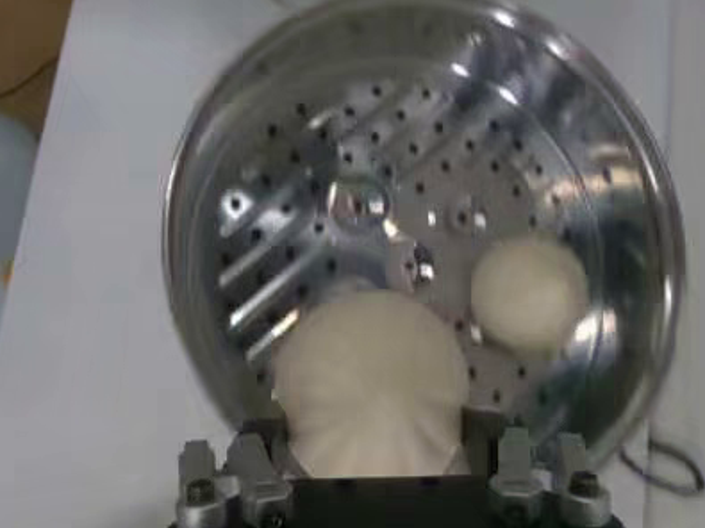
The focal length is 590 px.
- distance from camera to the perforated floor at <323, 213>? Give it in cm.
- Around 38.6 centimeters.
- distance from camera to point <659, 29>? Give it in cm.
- Around 64.8 centimeters.
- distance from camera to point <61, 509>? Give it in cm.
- Around 45.7 centimeters.
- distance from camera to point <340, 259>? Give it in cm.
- Around 38.4 centimeters.
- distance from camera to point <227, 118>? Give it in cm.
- Around 34.4 centimeters.
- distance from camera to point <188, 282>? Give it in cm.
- Around 32.3 centimeters.
